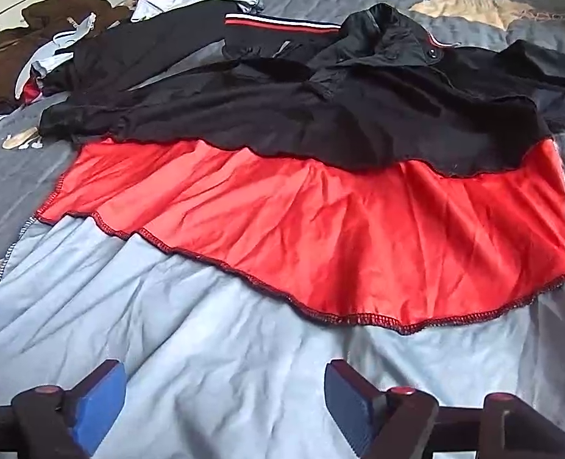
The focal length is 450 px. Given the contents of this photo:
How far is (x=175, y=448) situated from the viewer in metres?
0.20

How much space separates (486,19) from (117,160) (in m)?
0.58

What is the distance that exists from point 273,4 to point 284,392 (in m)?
0.88

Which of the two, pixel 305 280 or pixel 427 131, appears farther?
pixel 427 131

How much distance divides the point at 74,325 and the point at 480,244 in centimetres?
26.9

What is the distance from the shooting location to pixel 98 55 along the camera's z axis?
0.70 metres

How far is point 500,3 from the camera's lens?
65.9 cm

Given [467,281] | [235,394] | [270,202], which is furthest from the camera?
[270,202]

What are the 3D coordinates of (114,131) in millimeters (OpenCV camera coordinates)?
(-191, -117, 494)

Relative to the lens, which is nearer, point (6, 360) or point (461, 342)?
point (461, 342)

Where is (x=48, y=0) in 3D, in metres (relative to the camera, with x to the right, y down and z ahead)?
(-0.715, -0.753, 1.177)

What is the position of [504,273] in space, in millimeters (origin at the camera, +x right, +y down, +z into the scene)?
(132, 23, 245)

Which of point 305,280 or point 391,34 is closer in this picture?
point 305,280

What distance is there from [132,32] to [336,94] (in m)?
0.46

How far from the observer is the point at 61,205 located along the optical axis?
41.5 cm

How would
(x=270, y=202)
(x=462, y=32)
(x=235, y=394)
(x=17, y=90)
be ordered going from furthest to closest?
(x=17, y=90)
(x=462, y=32)
(x=270, y=202)
(x=235, y=394)

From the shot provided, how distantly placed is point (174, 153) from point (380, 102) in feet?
0.68

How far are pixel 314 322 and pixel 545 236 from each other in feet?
0.52

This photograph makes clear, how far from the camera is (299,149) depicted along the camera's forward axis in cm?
39.1

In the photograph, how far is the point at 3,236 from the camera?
1.345 ft

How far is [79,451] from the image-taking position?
0.06 meters

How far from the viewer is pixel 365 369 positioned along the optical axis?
21.6cm

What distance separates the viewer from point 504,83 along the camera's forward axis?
1.318 feet
